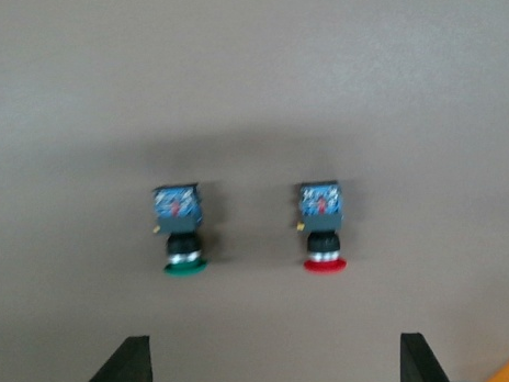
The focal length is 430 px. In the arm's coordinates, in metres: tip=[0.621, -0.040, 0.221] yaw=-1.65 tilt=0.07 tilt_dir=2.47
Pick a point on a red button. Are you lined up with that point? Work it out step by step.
Red button: pixel (324, 228)
Where the gripper would land: (299, 209)
Offset right in the picture ≈ 0.022 m
Offset up in the picture ≈ -0.011 m
Picture right, in the arm's axes = (cos(yaw), sin(yaw)) = (cos(-1.65), sin(-1.65)) = (-0.079, -0.997)
Picture up, in the arm's axes = (-sin(yaw), cos(yaw)) = (0.997, -0.079)
Move = offset right × picture right + offset up × picture up = 0.022 × (-0.079, -0.997) + (-0.011) × (0.997, -0.079) = (-0.013, -0.021) m
Target = tip + move = (0.621, -0.040) + (-0.013, -0.021) = (0.608, -0.061) m
Distance to move = √((-0.013)² + (-0.021)²) = 0.025 m
Lined up (within 0.02 m)? 0.025 ≥ 0.02, so no
